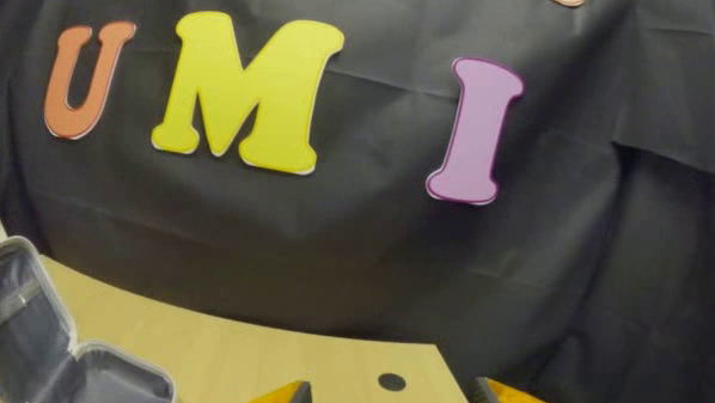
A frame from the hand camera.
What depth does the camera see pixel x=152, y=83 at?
628 mm
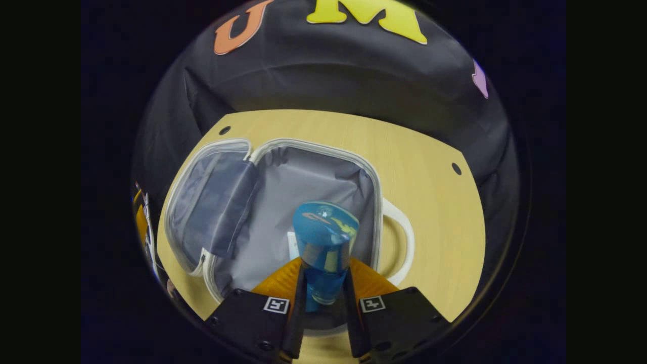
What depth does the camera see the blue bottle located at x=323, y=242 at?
80 mm
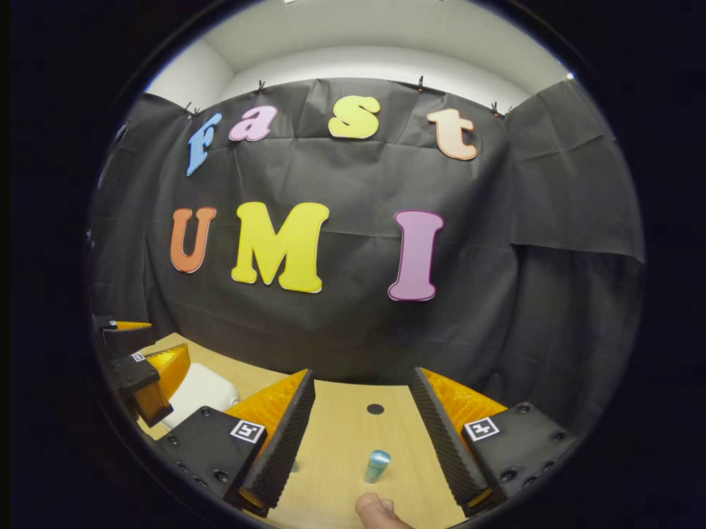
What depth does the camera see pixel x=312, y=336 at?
715 mm
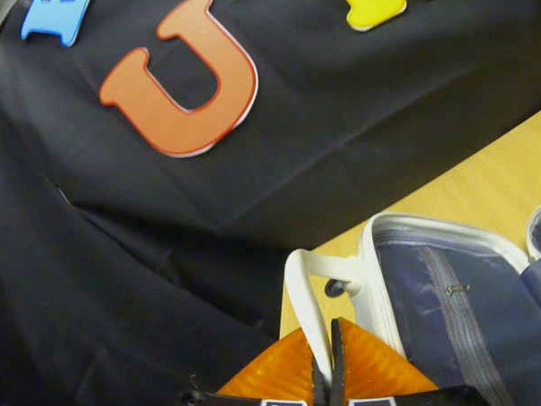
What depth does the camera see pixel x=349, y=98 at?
442 mm
